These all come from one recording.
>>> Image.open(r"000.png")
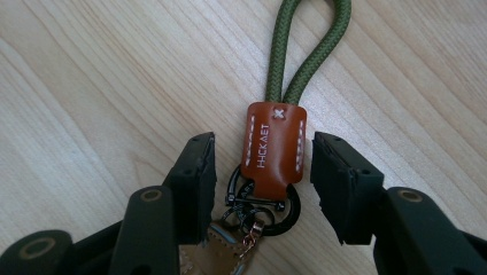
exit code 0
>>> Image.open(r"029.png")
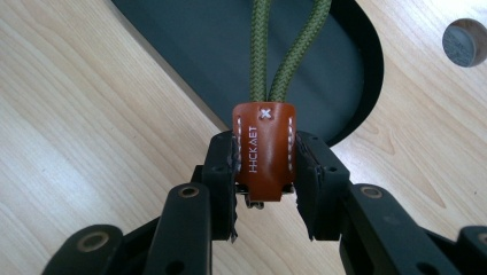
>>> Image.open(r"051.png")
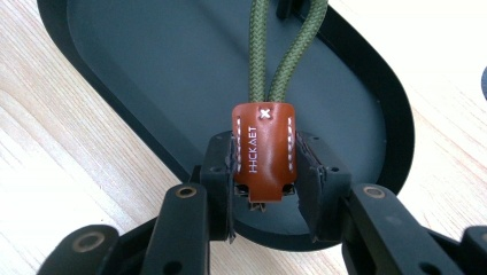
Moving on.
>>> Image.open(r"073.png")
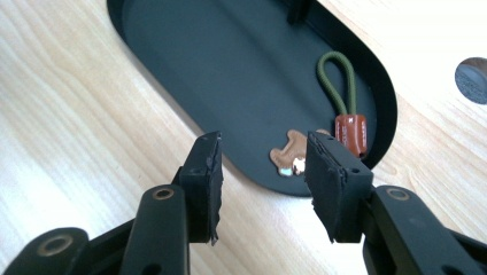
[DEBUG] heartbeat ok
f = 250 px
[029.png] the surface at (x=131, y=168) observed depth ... 0.23 meters
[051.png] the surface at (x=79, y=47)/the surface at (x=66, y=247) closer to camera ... the surface at (x=66, y=247)
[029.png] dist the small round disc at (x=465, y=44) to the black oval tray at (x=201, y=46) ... 0.27 meters
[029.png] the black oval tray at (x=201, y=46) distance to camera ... 0.23 meters
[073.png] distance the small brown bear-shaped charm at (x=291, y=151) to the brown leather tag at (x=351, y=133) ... 0.05 meters
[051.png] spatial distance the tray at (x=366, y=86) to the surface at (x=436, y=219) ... 0.11 meters
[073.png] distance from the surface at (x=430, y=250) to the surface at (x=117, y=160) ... 0.23 meters
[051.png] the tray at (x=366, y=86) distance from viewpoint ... 0.19 meters
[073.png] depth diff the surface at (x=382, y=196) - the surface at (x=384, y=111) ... -0.15 meters
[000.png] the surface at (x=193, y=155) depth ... 0.08 meters
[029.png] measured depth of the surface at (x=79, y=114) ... 0.23 meters
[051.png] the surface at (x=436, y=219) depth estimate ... 0.18 meters
